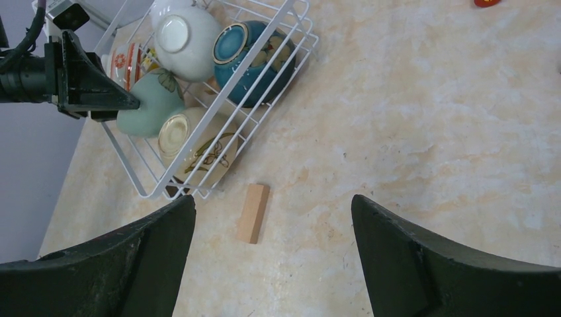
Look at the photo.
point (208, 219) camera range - 42.1cm.
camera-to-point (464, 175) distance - 27.0cm.
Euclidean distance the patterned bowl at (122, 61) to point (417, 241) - 55.0cm.
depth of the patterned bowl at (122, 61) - 49.1cm.
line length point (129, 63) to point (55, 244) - 45.3cm.
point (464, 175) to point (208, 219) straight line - 32.7cm.
